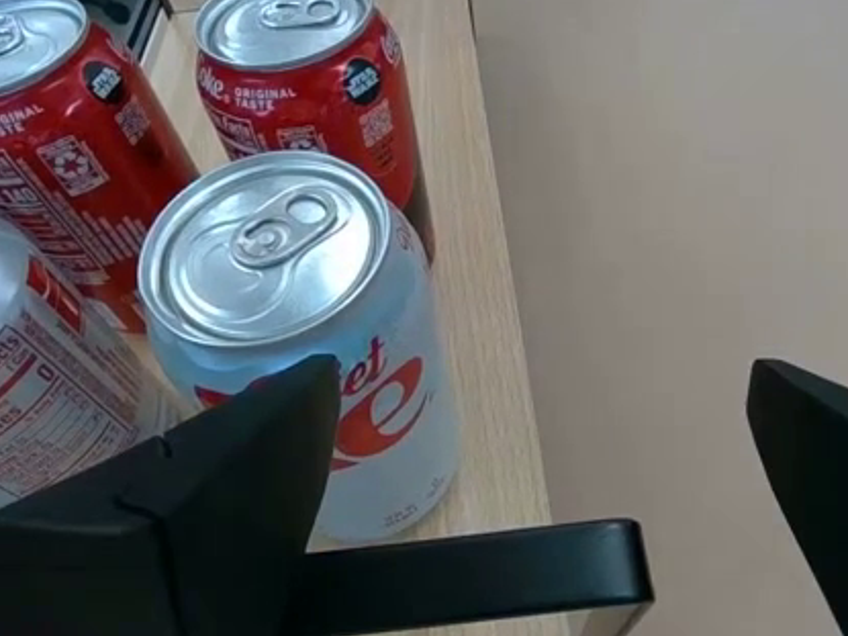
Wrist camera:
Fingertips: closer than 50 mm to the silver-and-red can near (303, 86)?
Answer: no
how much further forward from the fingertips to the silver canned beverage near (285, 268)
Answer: 43 mm
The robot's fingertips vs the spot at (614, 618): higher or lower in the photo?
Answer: higher
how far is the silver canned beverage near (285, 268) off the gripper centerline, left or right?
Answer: 54 mm to the left
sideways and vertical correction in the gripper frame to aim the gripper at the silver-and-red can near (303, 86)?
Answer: 65 mm to the left / 38 mm up
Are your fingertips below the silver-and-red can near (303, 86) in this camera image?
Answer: yes
